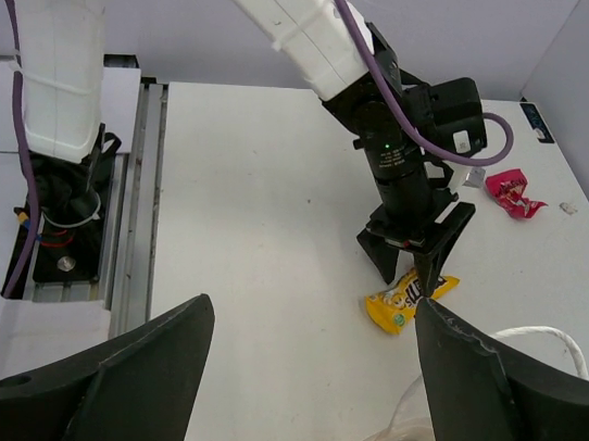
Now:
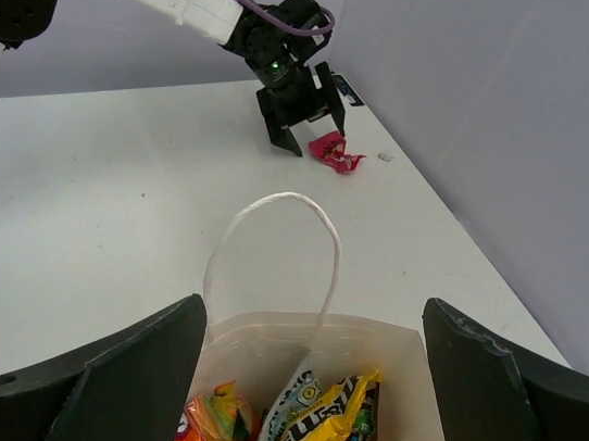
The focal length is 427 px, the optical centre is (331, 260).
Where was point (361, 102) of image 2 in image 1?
[551, 139]
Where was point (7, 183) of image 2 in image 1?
[196, 165]
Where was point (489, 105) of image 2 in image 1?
out of view
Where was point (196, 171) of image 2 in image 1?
[364, 185]
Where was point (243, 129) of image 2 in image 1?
hidden
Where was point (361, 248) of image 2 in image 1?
[520, 309]
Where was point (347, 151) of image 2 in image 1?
[525, 194]
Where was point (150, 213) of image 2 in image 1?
[312, 221]
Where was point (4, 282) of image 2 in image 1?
[175, 261]
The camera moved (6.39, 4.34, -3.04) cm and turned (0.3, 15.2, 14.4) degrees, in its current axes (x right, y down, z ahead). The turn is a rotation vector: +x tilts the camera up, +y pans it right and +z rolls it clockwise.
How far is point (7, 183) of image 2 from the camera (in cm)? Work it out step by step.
In image 1: (196, 165)
Lens distortion: too large to triangulate
Depth ≈ 57.9 cm
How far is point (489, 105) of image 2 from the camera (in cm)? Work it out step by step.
In image 1: out of view, so can't triangulate
Depth ≈ 66.9 cm
